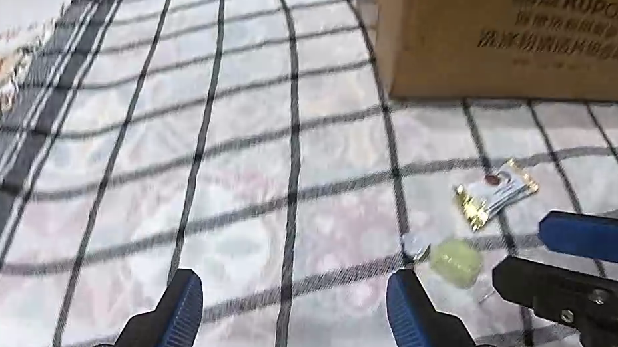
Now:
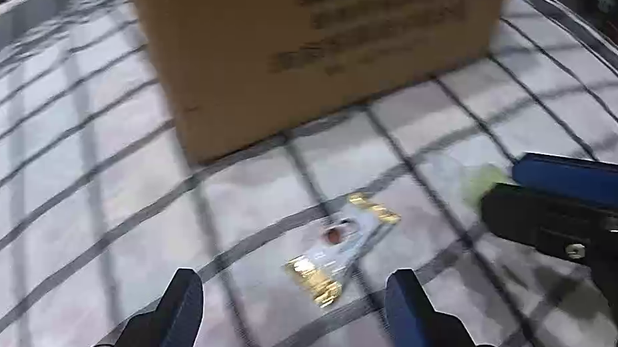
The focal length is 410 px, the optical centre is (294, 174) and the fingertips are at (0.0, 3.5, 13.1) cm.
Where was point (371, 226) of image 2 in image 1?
[520, 184]
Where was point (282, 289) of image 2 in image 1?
[442, 207]
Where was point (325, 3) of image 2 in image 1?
[528, 6]
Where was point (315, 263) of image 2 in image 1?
[473, 195]
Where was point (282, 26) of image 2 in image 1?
[496, 10]
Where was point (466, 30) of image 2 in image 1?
out of view
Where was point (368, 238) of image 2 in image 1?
[515, 193]
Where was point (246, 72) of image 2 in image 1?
[461, 35]
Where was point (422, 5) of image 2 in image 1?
[595, 37]
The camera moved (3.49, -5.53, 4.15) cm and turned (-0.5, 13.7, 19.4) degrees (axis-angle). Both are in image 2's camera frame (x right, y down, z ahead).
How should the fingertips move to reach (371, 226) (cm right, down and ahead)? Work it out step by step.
In image 1: (520, 184)
Lens distortion: too large to triangulate
Estimated depth ≈ 19.2 cm
Right of the camera = (x - centre x) * depth / focal length = (371 - 294) * 19.2 / 410 = 3.6 cm
Down from the camera = (y - centre y) * depth / focal length = (226 - 174) * 19.2 / 410 = 2.4 cm
From the fingertips = (right, down, depth) - fingertips = (3.6, 2.4, 19.2) - (0.0, 3.5, 13.1) = (3.6, -1.1, 6.1) cm
Between the fingers? no
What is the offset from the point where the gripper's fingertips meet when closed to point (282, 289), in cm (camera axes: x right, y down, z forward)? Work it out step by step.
In image 1: (442, 207)
Lens distortion: small
Without the rotation = (442, 207) rotated by (0.5, -13.7, -19.4) degrees = (342, 169)
Shift in y = 169 - 289 = -120 px
Pixels from centre = 169 - 174 = -5 px
Depth = (focal length * move down - pixels from centre * move ahead) / shift = (410 * (-5.53) - (-5) * 4.15) / (-120) = (-2267.3 - (-20.75)) / (-120) = -2246.55 / (-120) = 18.7 cm
Right of the camera = (x - centre x) * depth / focal length = (282 - 294) * 18.7 / 410 = -0.5 cm
Down from the camera = (y - centre y) * depth / focal length = (289 - 174) * 18.7 / 410 = 5.2 cm
From the fingertips = (right, down, depth) - fingertips = (-0.5, 5.2, 18.7) - (0.0, 3.5, 13.1) = (-0.5, 1.7, 5.6) cm
Between the fingers? no
